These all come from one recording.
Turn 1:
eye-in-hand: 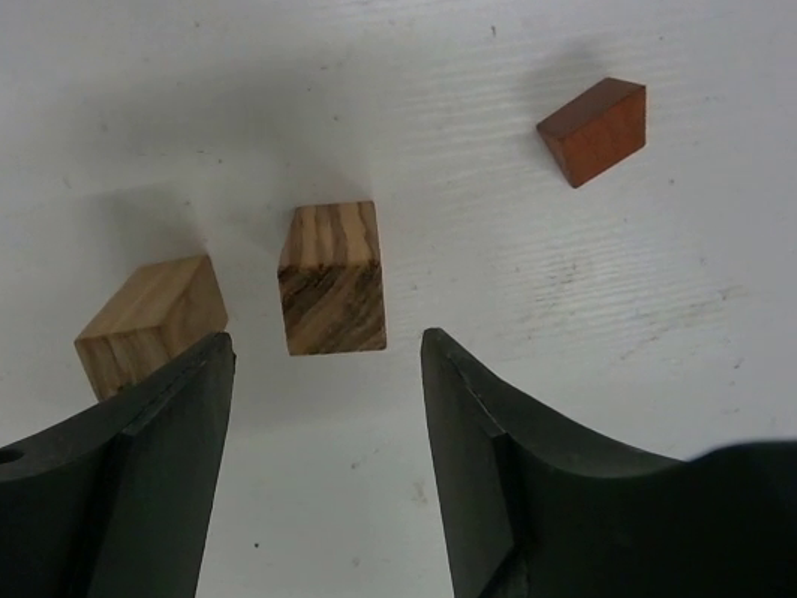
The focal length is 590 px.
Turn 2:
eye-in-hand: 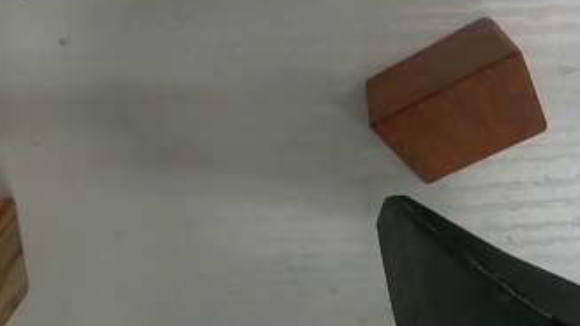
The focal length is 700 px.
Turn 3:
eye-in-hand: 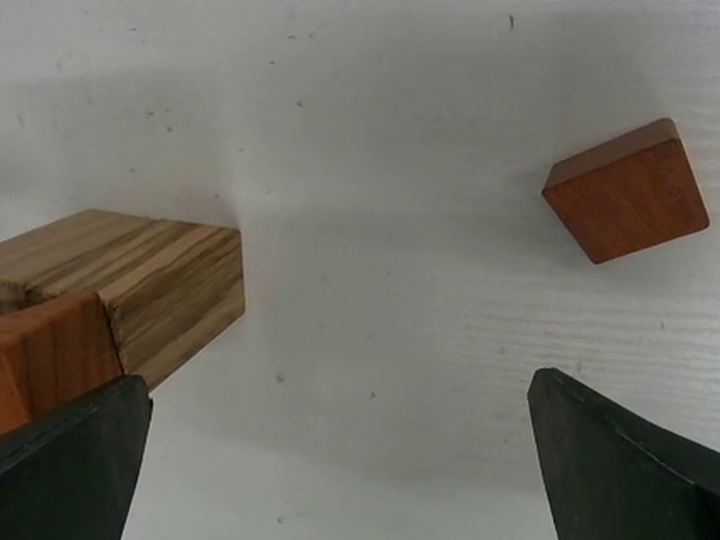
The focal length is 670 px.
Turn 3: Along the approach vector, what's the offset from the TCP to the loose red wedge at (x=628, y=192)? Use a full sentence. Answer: Along the gripper's pointing direction, the loose red wedge at (x=628, y=192) lies ahead of the fingertips by 2.9 cm.
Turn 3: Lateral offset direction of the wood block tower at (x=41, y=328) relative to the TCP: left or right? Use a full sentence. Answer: Relative to my fingers, the wood block tower at (x=41, y=328) is on my left.
